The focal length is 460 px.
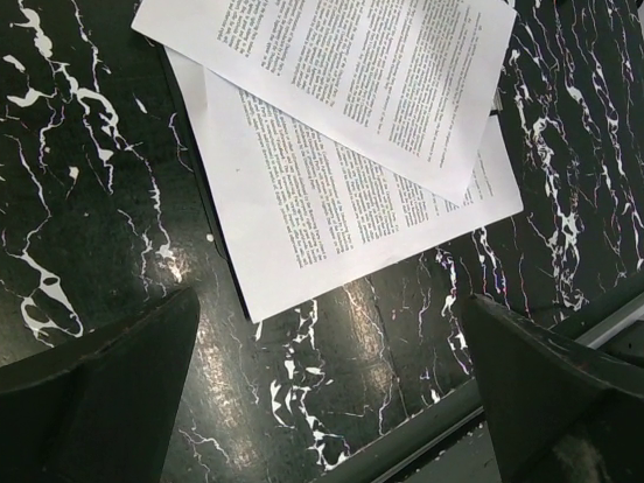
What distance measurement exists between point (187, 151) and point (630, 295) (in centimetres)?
55.3

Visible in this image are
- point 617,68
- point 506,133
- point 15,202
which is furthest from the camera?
point 617,68

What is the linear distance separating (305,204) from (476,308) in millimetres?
220

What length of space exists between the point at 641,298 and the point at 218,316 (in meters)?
0.540

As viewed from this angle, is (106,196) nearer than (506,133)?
Yes

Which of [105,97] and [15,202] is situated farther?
[105,97]

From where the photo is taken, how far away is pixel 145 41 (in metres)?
0.299

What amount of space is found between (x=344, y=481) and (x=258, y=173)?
245 mm

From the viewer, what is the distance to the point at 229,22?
1.062 feet

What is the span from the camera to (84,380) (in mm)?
82

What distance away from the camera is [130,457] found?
101 millimetres

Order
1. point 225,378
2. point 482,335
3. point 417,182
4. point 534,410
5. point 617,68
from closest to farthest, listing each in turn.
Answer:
1. point 534,410
2. point 482,335
3. point 225,378
4. point 417,182
5. point 617,68

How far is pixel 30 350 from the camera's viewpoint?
262 millimetres

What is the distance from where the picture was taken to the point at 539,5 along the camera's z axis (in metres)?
0.487

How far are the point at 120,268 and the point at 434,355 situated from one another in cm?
26.3

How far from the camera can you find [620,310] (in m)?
0.540

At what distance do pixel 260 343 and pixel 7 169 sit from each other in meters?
0.187

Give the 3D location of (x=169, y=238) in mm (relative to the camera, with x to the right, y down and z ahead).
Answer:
(-99, -2, 300)

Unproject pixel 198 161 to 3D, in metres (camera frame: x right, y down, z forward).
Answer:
(-0.083, -0.054, 0.312)

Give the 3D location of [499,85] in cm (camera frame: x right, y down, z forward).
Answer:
(18.0, -15.7, 45.1)

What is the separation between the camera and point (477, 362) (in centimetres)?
13.6

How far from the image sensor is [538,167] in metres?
0.473

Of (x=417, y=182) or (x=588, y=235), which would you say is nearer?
(x=417, y=182)
